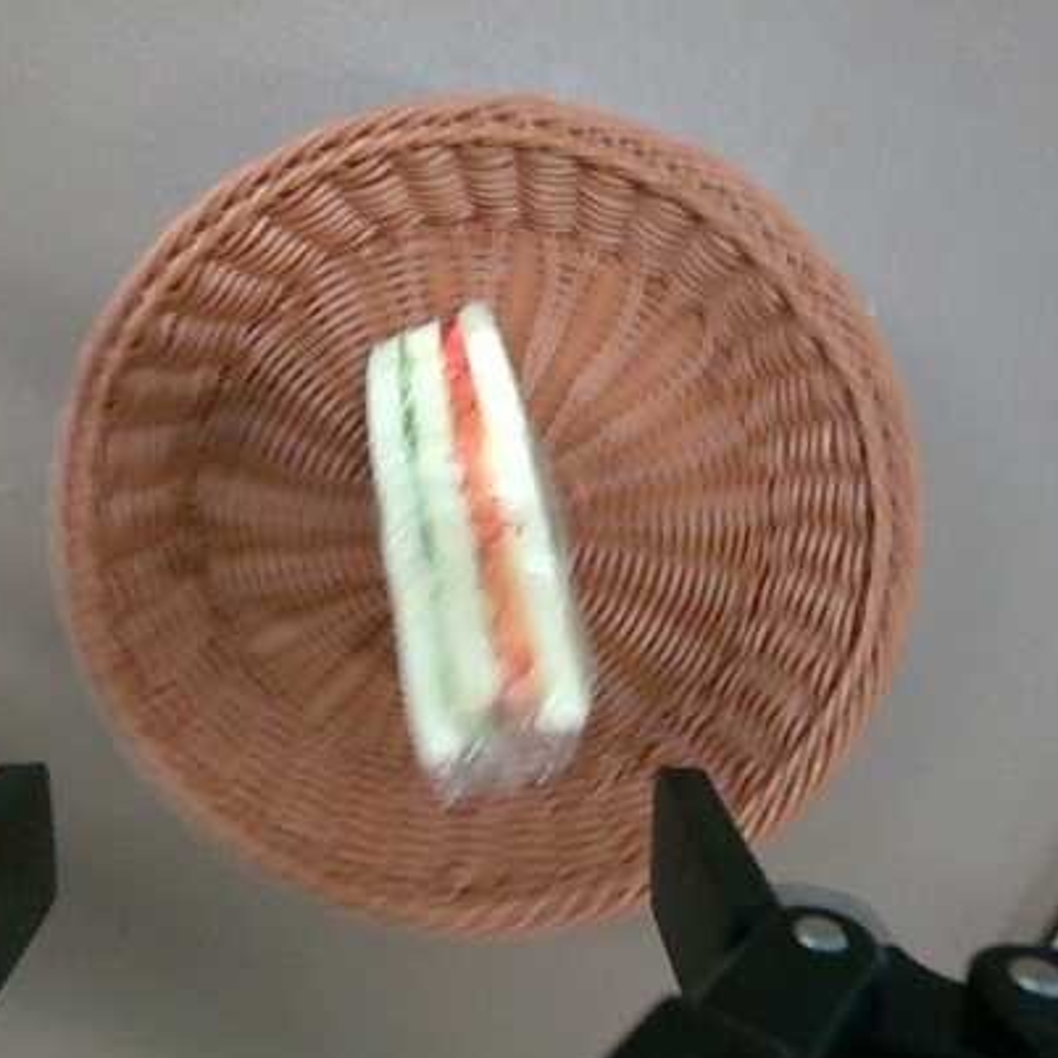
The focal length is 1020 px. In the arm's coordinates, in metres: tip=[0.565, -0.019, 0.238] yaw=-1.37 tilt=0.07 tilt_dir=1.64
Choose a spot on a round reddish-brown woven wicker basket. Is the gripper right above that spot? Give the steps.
Round reddish-brown woven wicker basket: at (746, 338)
Going straight down, the gripper lands at: (422, 563)
Gap right in the image ~ 0.108 m
Gap up in the image ~ 0.062 m
Image right, in the arm's axes = (cos(yaw), sin(yaw)) = (cos(-1.37), sin(-1.37)) = (0.199, -0.980)
Image up, in the arm's axes = (-sin(yaw), cos(yaw)) = (0.980, 0.199)
Move = gap right * image right + gap up * image up = 0.108 * (0.199, -0.980) + 0.062 * (0.980, 0.199) = (0.082, -0.094) m
New position = tip + move = (0.565, -0.019) + (0.082, -0.094) = (0.647, -0.113) m
Distance to move = sqrt(0.082**2 + (-0.094)**2) = 0.125 m
Lined up (within 0.02 m)? 0.125 >= 0.02, so no
